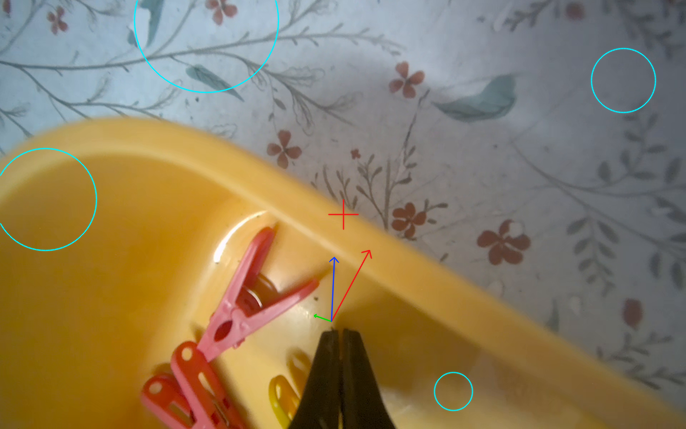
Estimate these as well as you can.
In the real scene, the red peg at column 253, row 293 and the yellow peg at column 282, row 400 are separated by 4.7 cm, point to point.
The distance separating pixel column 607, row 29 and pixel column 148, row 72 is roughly 18.4 cm.
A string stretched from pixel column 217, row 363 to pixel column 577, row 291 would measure 15.1 cm.
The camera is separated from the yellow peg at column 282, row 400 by 10.6 cm.
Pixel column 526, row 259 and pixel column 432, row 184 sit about 4.4 cm from each other.
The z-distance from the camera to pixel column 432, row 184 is 9.4 cm.
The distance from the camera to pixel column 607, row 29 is 8.1 cm.
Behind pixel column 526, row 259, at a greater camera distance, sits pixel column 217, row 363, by 2.0 cm.
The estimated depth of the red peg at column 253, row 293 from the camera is 10.2 cm.
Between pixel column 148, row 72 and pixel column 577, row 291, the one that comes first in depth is pixel column 577, row 291.
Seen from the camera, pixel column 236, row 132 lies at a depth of 10.7 cm.
